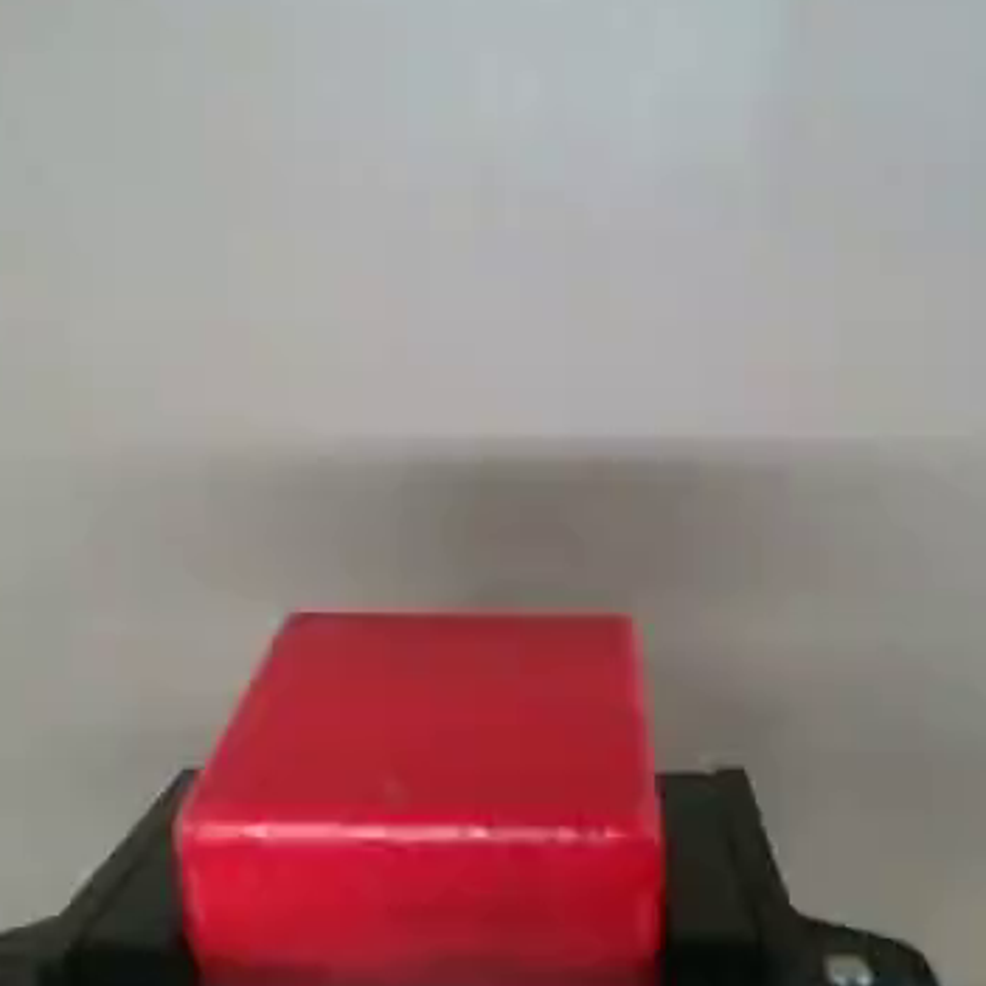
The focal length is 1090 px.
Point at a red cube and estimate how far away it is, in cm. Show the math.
Pixel: (422, 835)
Opposite edges: (183, 872), (661, 872)
Span in pixels = 661 − 183 = 478 px
Actual span ≈ 4.6 cm
Distance = focal length × actual span / span in pixels = 1090 × 4.6 / 478 = 10.5 cm
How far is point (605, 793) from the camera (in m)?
0.108
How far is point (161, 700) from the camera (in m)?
0.242
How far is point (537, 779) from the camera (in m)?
0.111
